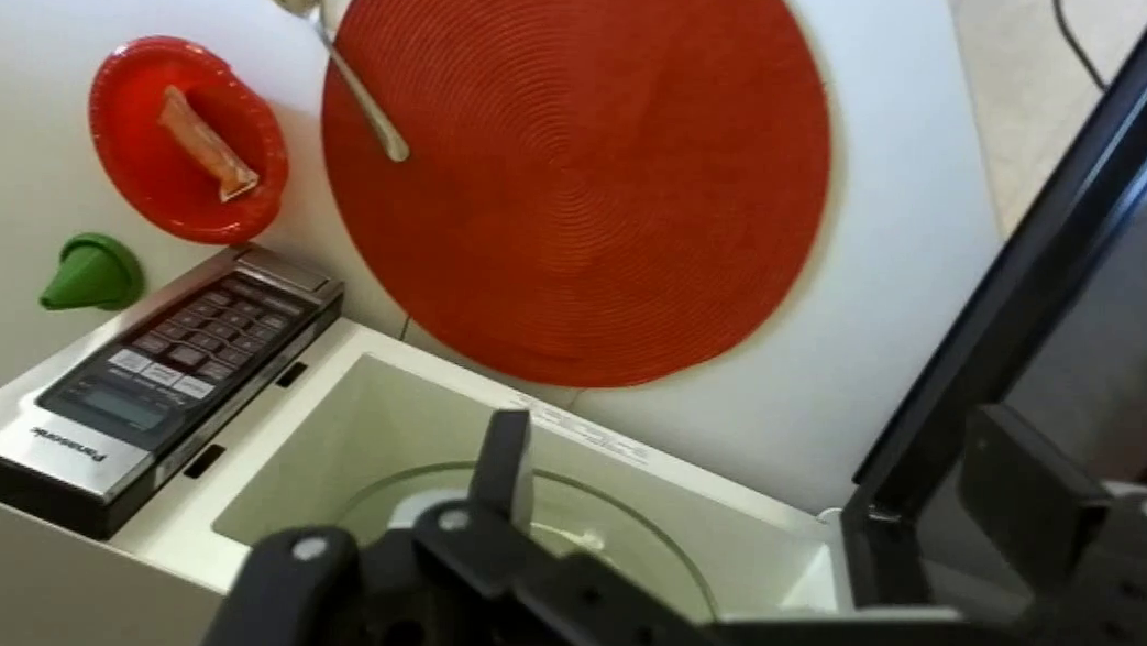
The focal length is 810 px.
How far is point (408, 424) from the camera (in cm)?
64.6
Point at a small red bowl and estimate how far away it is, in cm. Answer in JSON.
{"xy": [139, 145], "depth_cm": 60.8}
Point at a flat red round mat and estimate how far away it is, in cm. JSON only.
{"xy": [597, 154], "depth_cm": 58.1}
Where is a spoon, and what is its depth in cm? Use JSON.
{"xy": [360, 90], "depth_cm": 58.3}
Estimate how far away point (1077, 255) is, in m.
0.491
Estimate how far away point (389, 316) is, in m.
0.680
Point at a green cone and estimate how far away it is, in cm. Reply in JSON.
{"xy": [90, 274], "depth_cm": 65.9}
